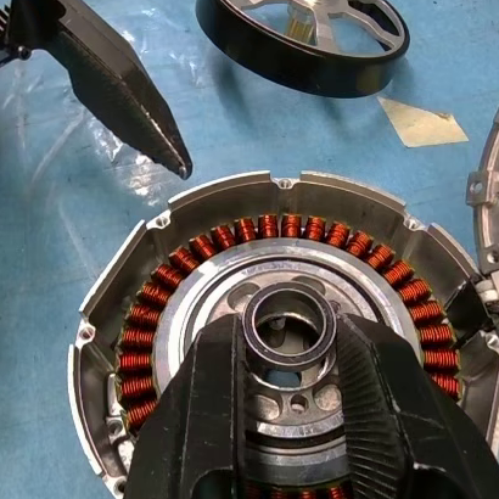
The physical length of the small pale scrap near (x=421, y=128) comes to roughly 29 mm.
